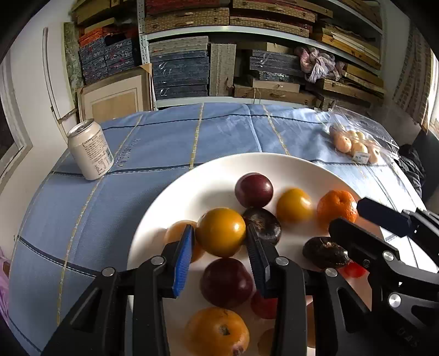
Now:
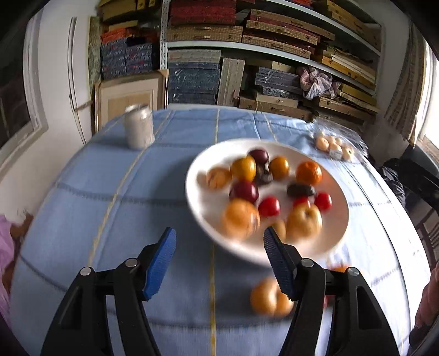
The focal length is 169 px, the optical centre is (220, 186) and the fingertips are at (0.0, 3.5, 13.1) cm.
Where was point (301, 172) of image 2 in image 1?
[327, 211]
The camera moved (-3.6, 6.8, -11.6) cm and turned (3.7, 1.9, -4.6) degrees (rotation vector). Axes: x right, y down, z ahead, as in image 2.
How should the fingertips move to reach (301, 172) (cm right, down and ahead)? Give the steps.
Match in image 1: (327, 211)
Lens distortion: too large to triangulate
Depth ≈ 26.2 cm
Right of the camera ≈ 13.7 cm
Down from the camera ≈ -2.3 cm
From the fingertips = (right, down, depth) - fingertips = (13.7, -2.3, 26.2) - (0.0, 3.5, 13.1) = (13.7, -5.8, 13.1) cm
If I closed now, would that point be between the fingertips? no
